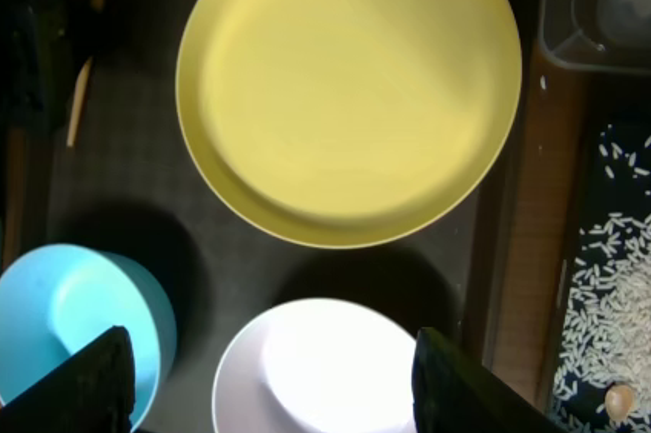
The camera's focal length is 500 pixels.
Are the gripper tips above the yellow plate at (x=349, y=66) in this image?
no

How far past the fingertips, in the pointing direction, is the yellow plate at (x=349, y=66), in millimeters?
roughly 214 millimeters

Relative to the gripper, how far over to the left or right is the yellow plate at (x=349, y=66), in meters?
0.045 meters right

